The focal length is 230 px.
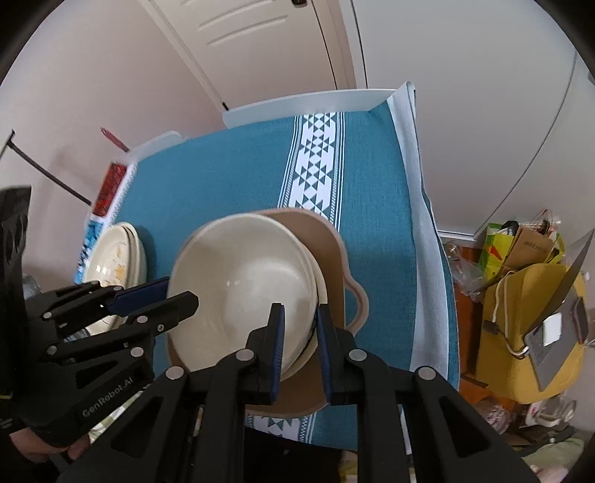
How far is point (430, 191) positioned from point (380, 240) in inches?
23.00

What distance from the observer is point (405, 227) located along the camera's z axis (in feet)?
0.65

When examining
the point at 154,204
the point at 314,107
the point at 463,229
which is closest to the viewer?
the point at 314,107

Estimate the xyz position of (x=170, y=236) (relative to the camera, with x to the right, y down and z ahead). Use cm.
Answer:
(-17.7, -2.2, 28.4)

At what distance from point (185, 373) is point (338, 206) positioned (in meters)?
0.20

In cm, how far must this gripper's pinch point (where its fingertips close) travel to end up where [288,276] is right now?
3.1

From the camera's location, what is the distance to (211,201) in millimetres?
280

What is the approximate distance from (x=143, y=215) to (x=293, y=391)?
361 mm

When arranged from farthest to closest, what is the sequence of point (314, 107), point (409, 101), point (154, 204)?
1. point (154, 204)
2. point (314, 107)
3. point (409, 101)

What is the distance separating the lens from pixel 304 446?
0.500ft

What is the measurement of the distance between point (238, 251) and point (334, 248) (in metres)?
0.07

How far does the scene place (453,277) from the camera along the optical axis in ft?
2.46

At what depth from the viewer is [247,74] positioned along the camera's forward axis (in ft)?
3.47

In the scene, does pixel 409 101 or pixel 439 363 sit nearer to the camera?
pixel 439 363

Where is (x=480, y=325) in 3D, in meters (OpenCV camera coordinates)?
(0.729, 0.289, 0.665)

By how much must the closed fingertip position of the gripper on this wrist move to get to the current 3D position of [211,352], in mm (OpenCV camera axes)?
(-61, 32, 10)

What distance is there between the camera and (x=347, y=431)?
0.15 meters

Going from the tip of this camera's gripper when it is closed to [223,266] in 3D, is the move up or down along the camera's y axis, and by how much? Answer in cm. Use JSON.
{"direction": "up", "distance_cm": 2.7}

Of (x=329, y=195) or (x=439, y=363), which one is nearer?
(x=439, y=363)

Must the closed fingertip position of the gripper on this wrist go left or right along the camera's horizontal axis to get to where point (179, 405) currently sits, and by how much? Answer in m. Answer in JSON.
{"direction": "left", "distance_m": 0.037}

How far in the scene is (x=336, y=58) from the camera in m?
0.87

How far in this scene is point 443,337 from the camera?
136 mm

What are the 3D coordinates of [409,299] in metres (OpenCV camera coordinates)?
(0.095, 0.040, 0.176)

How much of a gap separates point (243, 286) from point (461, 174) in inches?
25.96

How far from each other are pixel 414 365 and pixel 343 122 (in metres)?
0.29

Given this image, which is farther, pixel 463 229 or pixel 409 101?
pixel 463 229

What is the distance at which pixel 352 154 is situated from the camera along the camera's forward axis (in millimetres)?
242
